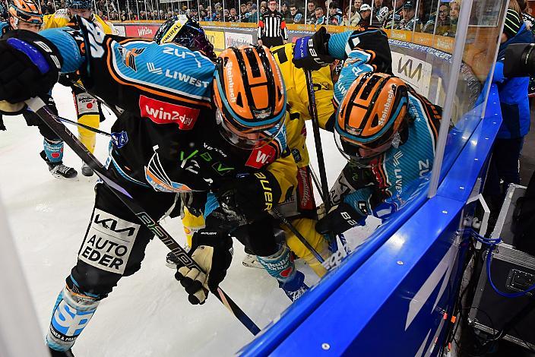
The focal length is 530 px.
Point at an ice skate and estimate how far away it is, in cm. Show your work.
Location: (59, 169)
Endpoints: (39, 154), (74, 177)
Size in pixels = √((74 − 39)² + (177 − 154)²) = 42 px
True size ≈ 27.6 cm
Depth = focal length × true size / size in pixels = 530 × 27.6 / 42 = 348.3 cm
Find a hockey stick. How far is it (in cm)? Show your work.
Location: (133, 204)
Endpoints: (30, 99), (258, 332)
Size in pixels = √((258 − 30)² + (332 − 99)²) = 326 px
True size ≈ 109.6 cm
Depth = focal length × true size / size in pixels = 530 × 109.6 / 326 = 178.2 cm
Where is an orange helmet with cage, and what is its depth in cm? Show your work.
Location: (249, 96)
Endpoints: (245, 45), (253, 147)
Size in pixels = √((253 − 245)² + (147 − 45)²) = 102 px
True size ≈ 30.6 cm
Depth = focal length × true size / size in pixels = 530 × 30.6 / 102 = 159.0 cm
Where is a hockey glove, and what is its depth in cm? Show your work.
Location: (208, 261)
Endpoints: (190, 301), (220, 231)
Size in pixels = √((220 − 190)² + (301 − 231)²) = 76 px
True size ≈ 30.8 cm
Depth = focal length × true size / size in pixels = 530 × 30.8 / 76 = 214.8 cm
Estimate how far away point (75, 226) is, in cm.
282.5
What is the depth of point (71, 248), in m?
2.63
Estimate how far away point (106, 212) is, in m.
1.88
